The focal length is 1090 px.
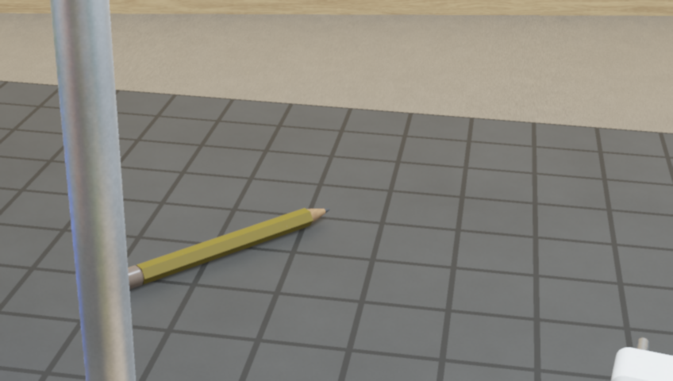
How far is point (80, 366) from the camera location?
40.0 centimetres

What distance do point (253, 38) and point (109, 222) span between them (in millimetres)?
2501

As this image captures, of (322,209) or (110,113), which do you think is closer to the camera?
(110,113)

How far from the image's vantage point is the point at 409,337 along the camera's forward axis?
422 mm

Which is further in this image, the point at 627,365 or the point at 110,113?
the point at 627,365

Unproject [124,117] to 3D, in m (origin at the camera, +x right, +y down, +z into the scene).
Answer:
(-0.120, -0.042, 0.618)

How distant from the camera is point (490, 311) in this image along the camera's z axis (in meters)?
0.44

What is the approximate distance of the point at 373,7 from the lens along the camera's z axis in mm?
2935

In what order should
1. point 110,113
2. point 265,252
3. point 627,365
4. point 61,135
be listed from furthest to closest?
point 61,135, point 265,252, point 627,365, point 110,113

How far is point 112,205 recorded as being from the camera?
26.8 cm

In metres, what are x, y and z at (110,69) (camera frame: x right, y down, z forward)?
(-0.053, -0.028, 0.256)

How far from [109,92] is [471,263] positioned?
0.826 feet

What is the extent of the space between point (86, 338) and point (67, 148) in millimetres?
54

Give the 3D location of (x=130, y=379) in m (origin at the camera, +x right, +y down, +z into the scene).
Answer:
(-0.055, 0.051, 0.292)

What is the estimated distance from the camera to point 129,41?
2.69 meters

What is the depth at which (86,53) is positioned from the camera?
249mm

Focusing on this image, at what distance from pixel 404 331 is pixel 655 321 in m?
0.10

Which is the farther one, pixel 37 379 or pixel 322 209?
pixel 322 209

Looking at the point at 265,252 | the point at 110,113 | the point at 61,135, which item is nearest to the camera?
the point at 110,113

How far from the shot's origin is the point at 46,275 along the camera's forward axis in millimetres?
458

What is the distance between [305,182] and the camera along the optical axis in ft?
1.79

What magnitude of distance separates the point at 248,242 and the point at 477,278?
10.1 centimetres

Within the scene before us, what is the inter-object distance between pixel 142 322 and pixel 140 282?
25 millimetres
